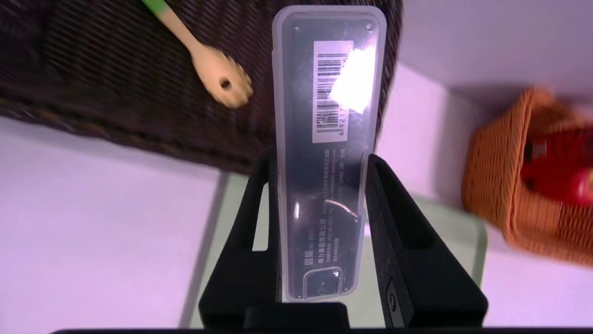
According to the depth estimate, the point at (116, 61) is 25.5 centimeters from the camera.
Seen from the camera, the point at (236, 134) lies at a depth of 28.6 centimeters.
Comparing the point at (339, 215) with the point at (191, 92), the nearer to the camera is the point at (339, 215).
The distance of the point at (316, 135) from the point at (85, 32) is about 23.8 centimeters.
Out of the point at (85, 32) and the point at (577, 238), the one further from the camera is the point at (577, 238).
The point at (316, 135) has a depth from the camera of 13.1 centimeters.
